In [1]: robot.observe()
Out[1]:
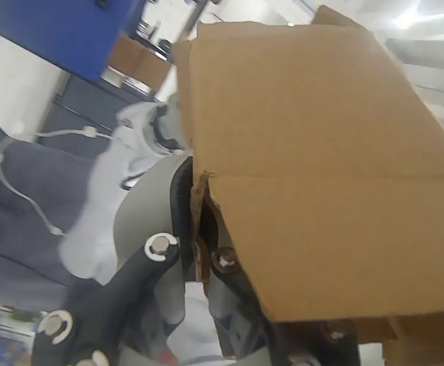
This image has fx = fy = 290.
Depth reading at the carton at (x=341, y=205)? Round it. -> ~9 cm
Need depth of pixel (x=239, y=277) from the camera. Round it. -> ~8 cm
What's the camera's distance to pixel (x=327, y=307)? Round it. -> ~7 cm
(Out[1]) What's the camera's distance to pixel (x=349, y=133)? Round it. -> ~10 cm
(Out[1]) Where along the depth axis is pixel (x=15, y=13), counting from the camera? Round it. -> ~45 cm
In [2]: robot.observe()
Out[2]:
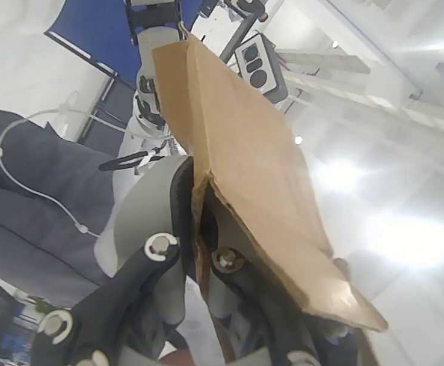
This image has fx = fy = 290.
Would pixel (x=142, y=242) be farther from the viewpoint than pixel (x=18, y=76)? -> no
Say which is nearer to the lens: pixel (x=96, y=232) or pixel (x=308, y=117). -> pixel (x=96, y=232)
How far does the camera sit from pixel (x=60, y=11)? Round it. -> ~46 cm
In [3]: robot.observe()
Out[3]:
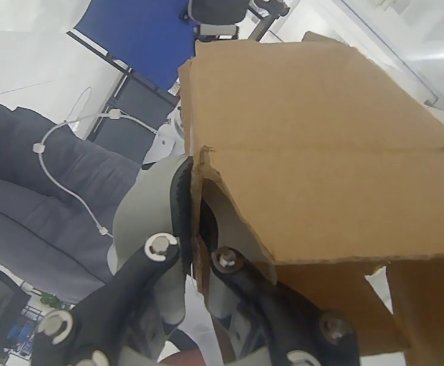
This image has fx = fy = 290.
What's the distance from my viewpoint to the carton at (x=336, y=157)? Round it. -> ~10 cm
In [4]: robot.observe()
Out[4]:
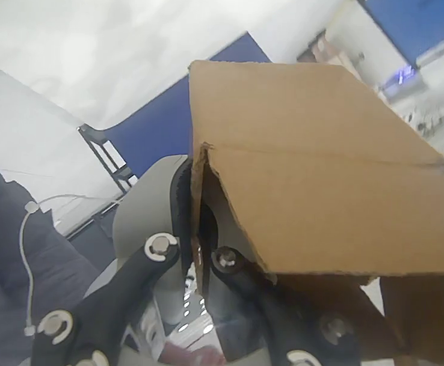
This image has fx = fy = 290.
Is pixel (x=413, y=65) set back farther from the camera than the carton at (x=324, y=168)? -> yes
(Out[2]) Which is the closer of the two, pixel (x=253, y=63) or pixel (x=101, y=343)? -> pixel (x=101, y=343)
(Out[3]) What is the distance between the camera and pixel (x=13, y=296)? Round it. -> ~176 cm
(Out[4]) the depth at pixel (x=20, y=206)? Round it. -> ~74 cm
